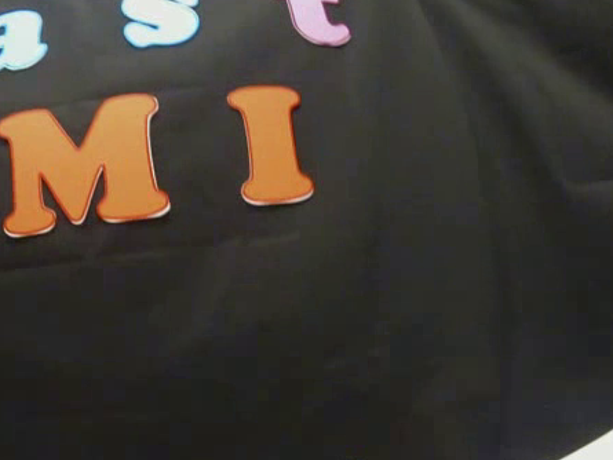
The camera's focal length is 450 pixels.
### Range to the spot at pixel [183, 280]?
0.970 m.

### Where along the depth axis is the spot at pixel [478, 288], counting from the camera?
Roughly 1.149 m from the viewpoint.

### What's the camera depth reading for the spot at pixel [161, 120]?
The camera is 1.025 m from the spot at pixel [161, 120].

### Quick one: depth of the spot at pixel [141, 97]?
Close to 1.022 m.

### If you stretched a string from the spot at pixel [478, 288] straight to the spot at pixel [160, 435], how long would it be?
~0.923 m

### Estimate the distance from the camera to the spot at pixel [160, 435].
The spot at pixel [160, 435] sits about 0.919 m away.

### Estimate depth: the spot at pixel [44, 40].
The spot at pixel [44, 40] sits about 0.983 m away.

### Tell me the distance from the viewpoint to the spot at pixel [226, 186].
Looks like 1.036 m.

